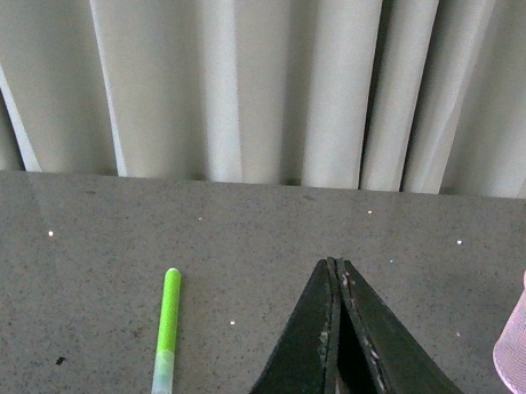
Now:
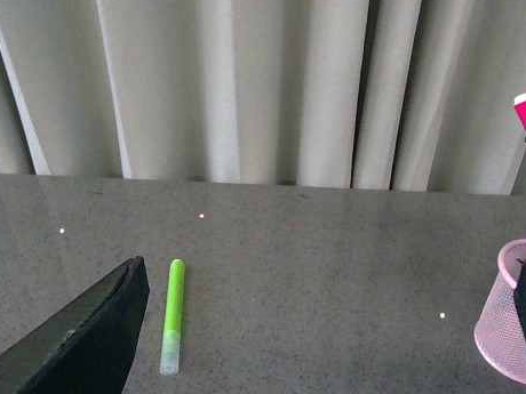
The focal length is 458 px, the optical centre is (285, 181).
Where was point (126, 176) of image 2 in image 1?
[121, 173]
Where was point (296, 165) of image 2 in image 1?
[301, 163]
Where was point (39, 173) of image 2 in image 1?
[29, 169]
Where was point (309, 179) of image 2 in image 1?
[315, 178]
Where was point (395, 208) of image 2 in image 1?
[406, 212]
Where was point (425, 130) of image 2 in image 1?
[440, 130]
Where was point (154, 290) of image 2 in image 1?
[148, 302]
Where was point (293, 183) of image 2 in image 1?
[298, 182]
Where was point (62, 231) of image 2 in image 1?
[50, 234]
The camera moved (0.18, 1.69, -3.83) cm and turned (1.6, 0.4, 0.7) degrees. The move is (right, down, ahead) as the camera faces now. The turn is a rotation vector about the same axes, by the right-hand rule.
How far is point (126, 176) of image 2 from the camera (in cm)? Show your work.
In image 1: (121, 173)
Lens distortion: small
Without the rotation = (121, 173) rotated by (-1.6, -0.4, -0.7) degrees = (117, 188)
Parallax in y = 188 - 176 = 12 px
Pixels from centre = 188 - 181 = 7 px
Depth = (focal length * move down - pixels from centre * move ahead) / parallax = (458 * 1.69 - 7 * (-3.83)) / 12 = (774.02 - (-26.81)) / 12 = 800.83 / 12 = 66.7 cm
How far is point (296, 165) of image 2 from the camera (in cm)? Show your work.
In image 1: (301, 163)
Lens distortion: small
Without the rotation = (301, 163) rotated by (-1.6, -0.4, -0.7) degrees = (298, 176)
Parallax in y = 176 - 165 = 11 px
Pixels from centre = 176 - 181 = -5 px
Depth = (focal length * move down - pixels from centre * move ahead) / parallax = (458 * 1.69 - (-5) * (-3.83)) / 11 = (774.02 - 19.15) / 11 = 754.87 / 11 = 68.6 cm
